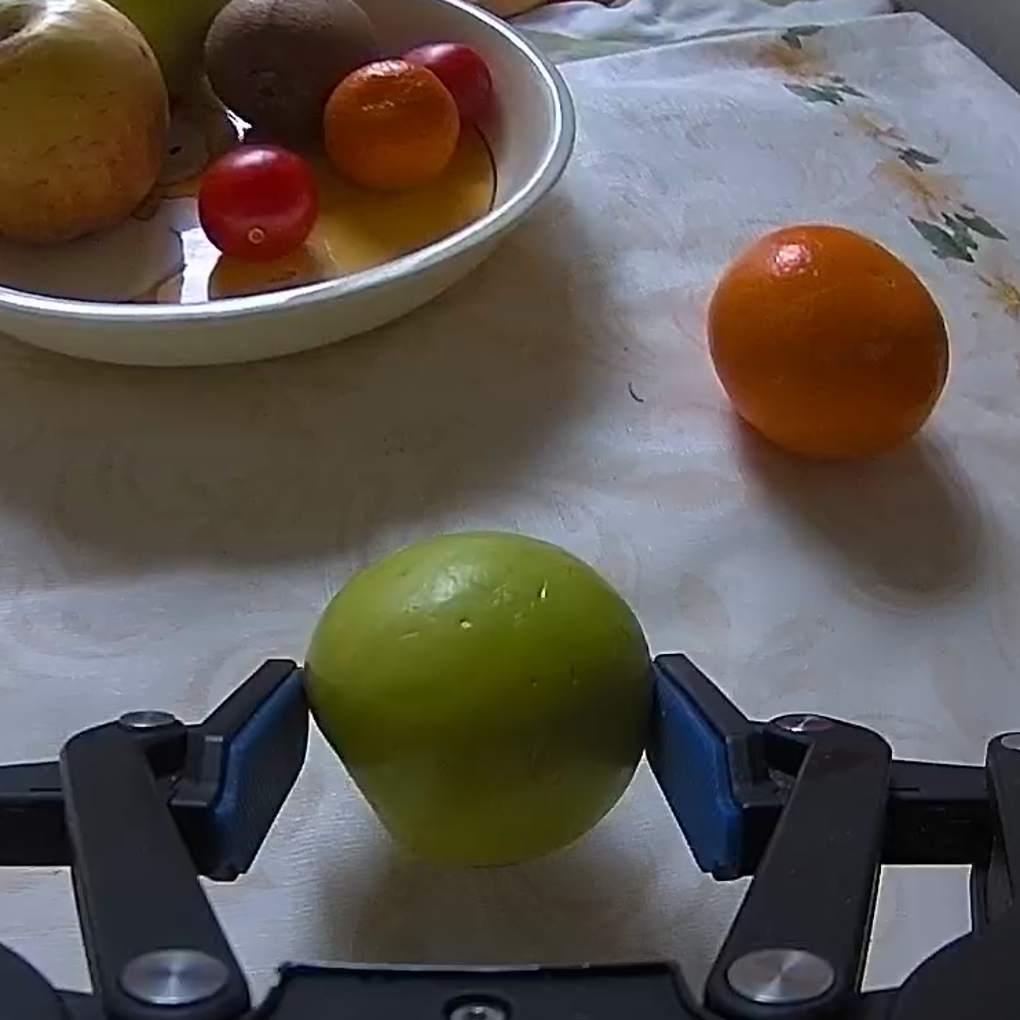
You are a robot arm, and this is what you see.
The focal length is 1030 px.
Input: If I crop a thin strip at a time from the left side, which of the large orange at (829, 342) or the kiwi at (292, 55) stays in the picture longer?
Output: The large orange.
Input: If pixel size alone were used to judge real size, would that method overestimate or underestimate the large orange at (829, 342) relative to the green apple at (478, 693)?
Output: Underestimate.
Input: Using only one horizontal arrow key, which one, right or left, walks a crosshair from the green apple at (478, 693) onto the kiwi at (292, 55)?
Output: Left.
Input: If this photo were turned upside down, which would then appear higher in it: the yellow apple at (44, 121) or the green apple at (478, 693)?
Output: The green apple.
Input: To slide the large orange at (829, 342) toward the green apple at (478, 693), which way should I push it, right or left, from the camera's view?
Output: Left.
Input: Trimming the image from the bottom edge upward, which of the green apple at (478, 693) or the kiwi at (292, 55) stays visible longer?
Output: The kiwi.
